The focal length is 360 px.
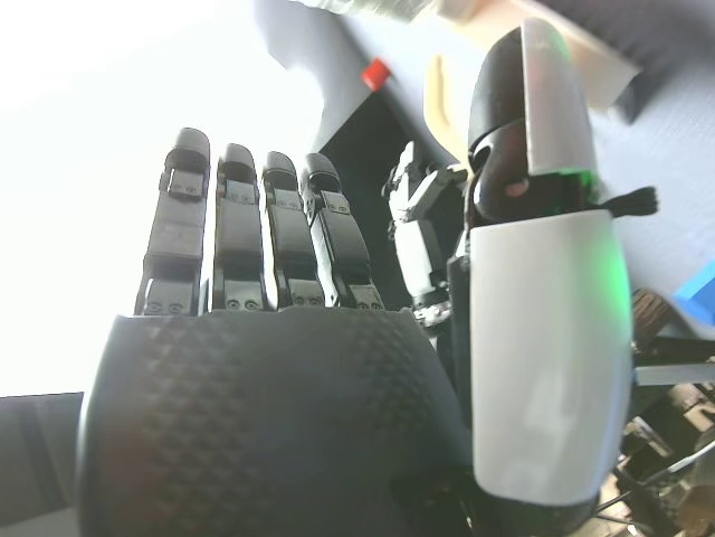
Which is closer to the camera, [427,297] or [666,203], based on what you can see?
[666,203]

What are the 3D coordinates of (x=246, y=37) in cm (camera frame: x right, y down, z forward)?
(-16.8, -37.2, 51.0)

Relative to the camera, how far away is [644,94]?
173 mm

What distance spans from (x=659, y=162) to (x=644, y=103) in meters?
0.047

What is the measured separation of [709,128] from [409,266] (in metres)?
0.302

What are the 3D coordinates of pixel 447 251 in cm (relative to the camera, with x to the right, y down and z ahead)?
(10.4, -4.4, 42.0)

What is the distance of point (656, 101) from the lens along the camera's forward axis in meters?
0.170

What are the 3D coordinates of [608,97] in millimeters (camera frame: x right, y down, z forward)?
(116, -88, 158)

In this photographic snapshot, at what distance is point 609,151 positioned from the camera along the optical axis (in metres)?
0.235

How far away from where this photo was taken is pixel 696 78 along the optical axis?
143mm

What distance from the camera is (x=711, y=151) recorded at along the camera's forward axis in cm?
16.8

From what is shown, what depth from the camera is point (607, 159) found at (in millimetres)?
244

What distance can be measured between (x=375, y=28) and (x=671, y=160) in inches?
14.96

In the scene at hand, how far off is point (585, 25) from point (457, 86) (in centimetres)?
18.3

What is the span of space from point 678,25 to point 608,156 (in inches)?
4.69

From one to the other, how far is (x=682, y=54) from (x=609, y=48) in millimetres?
35

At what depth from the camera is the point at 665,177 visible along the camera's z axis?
0.210 metres

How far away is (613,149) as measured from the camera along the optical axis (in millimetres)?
230

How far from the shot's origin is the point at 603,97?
159mm
